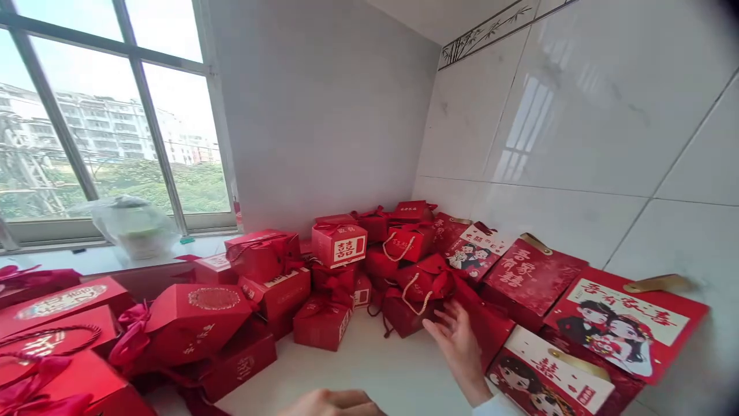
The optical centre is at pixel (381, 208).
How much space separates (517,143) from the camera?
3.709ft

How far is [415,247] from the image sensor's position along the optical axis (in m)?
0.431

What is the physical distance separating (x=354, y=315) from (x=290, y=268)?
0.263 meters

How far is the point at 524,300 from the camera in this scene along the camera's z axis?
350 mm

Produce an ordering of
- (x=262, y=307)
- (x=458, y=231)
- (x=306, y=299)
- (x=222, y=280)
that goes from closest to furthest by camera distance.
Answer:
1. (x=262, y=307)
2. (x=222, y=280)
3. (x=306, y=299)
4. (x=458, y=231)

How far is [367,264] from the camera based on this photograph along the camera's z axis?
524mm

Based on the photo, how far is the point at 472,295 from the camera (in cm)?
36.1

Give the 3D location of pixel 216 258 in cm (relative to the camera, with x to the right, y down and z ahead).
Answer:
(-36.4, 14.6, 40.3)

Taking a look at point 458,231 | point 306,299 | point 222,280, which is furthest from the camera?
point 458,231

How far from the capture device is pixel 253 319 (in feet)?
0.991

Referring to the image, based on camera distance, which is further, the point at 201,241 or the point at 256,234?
the point at 201,241

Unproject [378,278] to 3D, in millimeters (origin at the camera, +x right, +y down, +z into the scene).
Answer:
(-7, 253, 498)

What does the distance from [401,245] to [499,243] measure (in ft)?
0.756

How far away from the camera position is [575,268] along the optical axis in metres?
0.328

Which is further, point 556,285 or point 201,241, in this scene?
point 201,241

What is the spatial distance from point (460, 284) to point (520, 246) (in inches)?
6.71

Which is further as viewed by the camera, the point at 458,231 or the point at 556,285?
the point at 458,231

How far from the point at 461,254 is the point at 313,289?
0.373 metres

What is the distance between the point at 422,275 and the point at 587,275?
0.914ft

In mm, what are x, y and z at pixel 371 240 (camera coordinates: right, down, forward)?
(-27, 120, 507)

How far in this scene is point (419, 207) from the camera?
0.529 meters

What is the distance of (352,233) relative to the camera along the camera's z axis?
397 mm

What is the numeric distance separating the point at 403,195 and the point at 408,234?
10.54 inches
